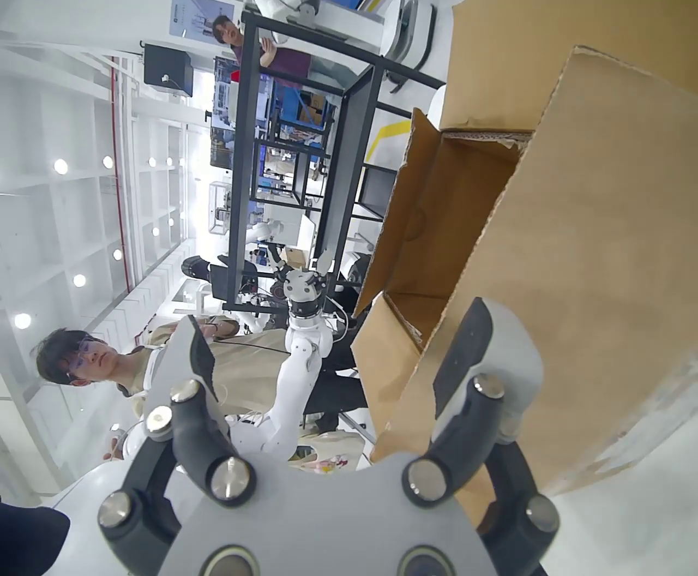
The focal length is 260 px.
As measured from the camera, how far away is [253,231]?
1724 mm

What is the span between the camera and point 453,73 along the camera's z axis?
27.2 cm

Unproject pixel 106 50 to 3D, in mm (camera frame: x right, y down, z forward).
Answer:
(-2960, -2998, 2897)

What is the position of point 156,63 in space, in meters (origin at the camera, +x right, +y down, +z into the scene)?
(-2.442, -2.972, 3.177)

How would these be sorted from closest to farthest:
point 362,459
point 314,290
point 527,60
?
point 527,60 → point 314,290 → point 362,459

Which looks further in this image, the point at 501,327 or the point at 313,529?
the point at 501,327

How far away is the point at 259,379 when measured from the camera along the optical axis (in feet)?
3.036

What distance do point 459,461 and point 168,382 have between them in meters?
0.088

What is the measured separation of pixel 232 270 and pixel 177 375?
0.792 metres

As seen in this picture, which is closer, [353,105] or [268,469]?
[268,469]

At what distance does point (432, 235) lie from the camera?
40.3 cm

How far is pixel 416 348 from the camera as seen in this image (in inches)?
12.69

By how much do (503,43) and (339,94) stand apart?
1.019 m

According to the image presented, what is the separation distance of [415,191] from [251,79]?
61.0 cm

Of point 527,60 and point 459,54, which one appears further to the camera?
point 459,54

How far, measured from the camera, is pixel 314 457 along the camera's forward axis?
1.470 metres

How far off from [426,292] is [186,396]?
1.374ft

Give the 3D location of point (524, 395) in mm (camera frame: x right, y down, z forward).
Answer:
(52, 31, 72)

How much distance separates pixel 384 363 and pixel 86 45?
508.1 cm

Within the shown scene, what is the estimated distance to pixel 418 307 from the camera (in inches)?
16.44

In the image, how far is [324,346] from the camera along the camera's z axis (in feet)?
2.035

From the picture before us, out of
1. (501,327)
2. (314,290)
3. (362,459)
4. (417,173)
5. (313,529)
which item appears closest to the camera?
(313,529)

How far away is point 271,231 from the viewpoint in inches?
70.93
